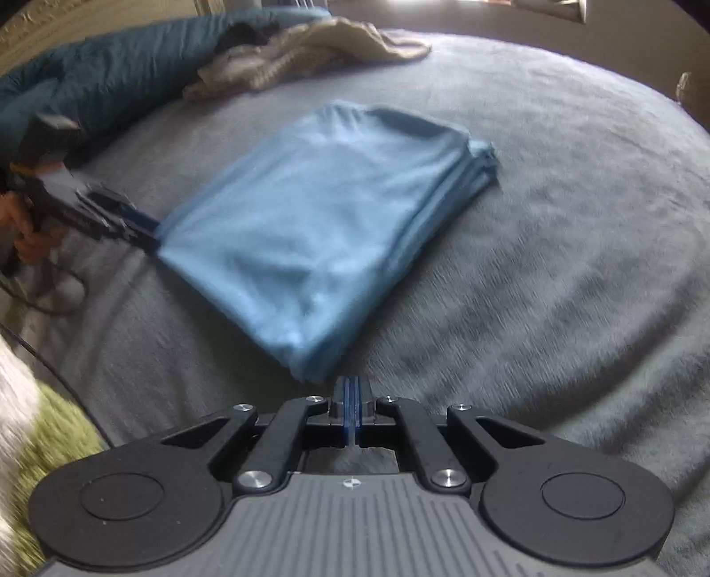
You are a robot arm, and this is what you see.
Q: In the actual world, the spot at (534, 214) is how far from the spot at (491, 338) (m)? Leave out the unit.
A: 0.133
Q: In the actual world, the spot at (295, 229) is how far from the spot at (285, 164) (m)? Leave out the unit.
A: 0.112
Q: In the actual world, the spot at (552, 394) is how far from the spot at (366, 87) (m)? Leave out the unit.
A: 0.522
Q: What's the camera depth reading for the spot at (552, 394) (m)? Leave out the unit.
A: 0.165
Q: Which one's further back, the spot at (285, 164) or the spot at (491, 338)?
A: spot at (285, 164)
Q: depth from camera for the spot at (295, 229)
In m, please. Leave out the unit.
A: 0.267
